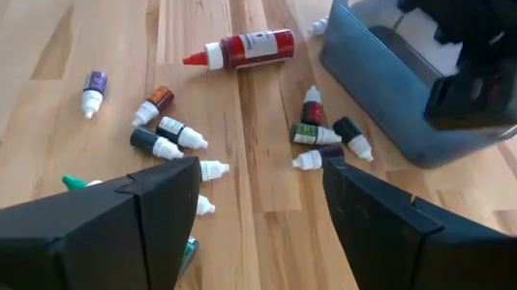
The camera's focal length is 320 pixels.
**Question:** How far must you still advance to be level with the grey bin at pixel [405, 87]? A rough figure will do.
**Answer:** 167mm.

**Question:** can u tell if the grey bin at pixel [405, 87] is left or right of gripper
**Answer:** Right.

